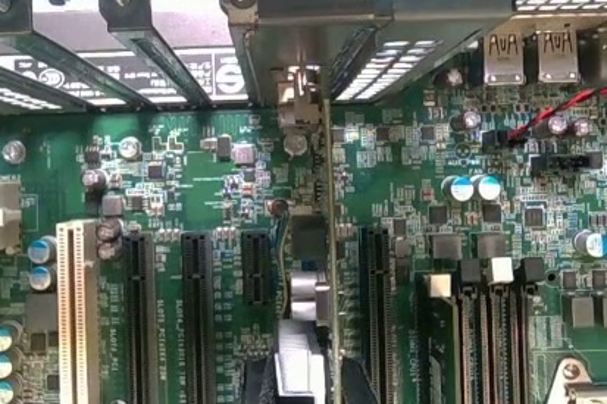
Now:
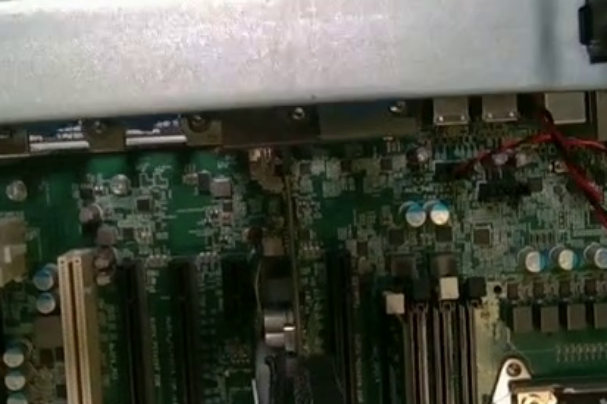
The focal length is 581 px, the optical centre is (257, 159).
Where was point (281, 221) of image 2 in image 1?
[309, 192]
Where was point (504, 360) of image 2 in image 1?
[560, 360]
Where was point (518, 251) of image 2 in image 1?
[575, 235]
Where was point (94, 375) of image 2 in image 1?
[92, 363]
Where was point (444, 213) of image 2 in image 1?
[494, 187]
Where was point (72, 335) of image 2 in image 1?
[69, 315]
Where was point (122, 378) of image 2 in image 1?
[123, 369]
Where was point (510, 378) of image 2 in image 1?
[567, 380]
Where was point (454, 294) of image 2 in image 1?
[508, 277]
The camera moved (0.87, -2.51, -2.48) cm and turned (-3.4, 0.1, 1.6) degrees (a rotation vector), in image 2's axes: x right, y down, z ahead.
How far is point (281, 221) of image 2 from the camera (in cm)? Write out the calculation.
Same point in image 1: (309, 192)
Lens distortion: small
Corrected for the turn = (309, 192) rotated by (3.4, -0.1, -1.6) degrees = (308, 156)
Disparity in y = 156 - 221 = -65 px
Pixels from centre = 156 - 159 = -3 px
Depth = (focal length * move down - pixels from centre * move ahead) / disparity = (581 * (-2.51) - (-3) * (-2.48)) / (-65) = (-1458.31 - 7.44) / (-65) = -1465.75 / (-65) = 22.6 cm
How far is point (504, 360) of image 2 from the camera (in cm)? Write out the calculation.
Same point in image 1: (560, 360)
Lens distortion: small
Corrected for the turn = (560, 360) rotated by (3.4, -0.1, -1.6) degrees = (558, 314)
Disparity in x = 558 - 504 = 54 px
Pixels from centre = 558 - 257 = 301 px
Depth = (focal length * move right - pixels from centre * move ahead) / disparity = (581 * 0.87 - 301 * (-2.48)) / 54 = (505.47 - (-746.48)) / 54 = 1251.95 / 54 = 23.2 cm
